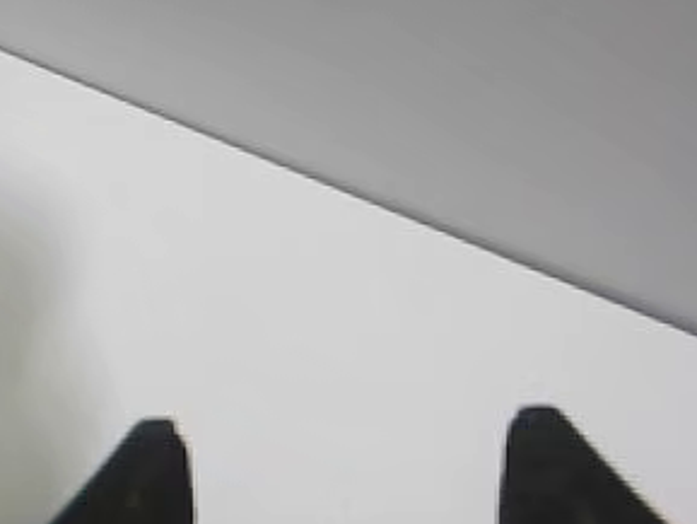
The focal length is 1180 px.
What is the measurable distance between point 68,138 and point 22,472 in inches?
4.33

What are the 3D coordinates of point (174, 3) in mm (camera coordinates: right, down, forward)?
(-46, -69, 315)

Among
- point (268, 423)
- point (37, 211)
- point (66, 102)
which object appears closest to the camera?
point (268, 423)

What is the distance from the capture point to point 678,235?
28.6 centimetres

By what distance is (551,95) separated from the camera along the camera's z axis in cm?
27.3

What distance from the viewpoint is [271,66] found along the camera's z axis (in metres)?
0.31

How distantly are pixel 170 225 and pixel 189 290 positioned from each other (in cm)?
2.4

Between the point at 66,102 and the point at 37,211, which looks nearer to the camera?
the point at 37,211

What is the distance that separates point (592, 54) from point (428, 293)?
8.1cm

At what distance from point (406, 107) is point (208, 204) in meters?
0.07

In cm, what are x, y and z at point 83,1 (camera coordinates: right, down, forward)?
(-7.5, -7.3, 33.4)

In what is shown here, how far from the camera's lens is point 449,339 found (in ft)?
0.98

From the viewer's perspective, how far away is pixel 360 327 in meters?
0.30

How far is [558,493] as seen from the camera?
9.9 cm

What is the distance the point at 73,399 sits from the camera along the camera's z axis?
287mm

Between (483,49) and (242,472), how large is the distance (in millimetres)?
113

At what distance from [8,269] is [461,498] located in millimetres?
133

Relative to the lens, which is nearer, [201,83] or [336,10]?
[336,10]

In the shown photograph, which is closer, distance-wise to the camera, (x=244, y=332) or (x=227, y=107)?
(x=244, y=332)

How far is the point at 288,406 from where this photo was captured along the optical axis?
0.29m

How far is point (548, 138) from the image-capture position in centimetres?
28.3

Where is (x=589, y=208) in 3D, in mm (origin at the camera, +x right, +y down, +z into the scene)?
(60, -13, 295)

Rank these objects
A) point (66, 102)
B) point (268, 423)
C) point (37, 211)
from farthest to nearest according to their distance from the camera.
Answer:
point (66, 102)
point (37, 211)
point (268, 423)
